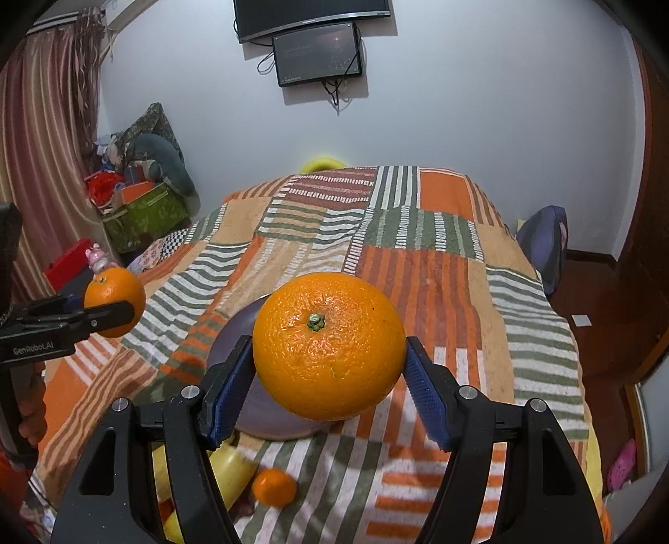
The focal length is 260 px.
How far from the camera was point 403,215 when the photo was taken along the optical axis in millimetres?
446

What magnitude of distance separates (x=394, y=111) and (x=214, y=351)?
1193 mm

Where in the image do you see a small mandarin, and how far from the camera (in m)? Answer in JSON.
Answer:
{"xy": [274, 488], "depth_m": 0.140}

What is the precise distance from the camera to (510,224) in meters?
1.16

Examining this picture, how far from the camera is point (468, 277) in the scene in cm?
33.7

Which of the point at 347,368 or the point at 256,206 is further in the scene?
the point at 256,206

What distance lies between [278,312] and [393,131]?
1221 millimetres

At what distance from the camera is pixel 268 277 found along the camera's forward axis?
0.40 metres

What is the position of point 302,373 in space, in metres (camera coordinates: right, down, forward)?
(-0.009, 0.034, 0.087)

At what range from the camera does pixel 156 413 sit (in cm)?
6.2

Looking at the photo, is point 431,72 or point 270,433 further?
point 431,72

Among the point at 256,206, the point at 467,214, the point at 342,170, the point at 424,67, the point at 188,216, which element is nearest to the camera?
the point at 467,214

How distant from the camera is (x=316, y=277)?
11.1 cm

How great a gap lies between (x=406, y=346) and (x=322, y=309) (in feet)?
0.13

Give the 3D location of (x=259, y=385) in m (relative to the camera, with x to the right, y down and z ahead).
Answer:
(-0.069, 0.110, 0.242)

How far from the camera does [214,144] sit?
49.13 inches

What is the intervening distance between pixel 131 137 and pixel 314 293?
1.78 meters

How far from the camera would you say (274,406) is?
0.22 meters

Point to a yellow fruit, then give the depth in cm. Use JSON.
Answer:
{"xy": [232, 469], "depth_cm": 13.7}
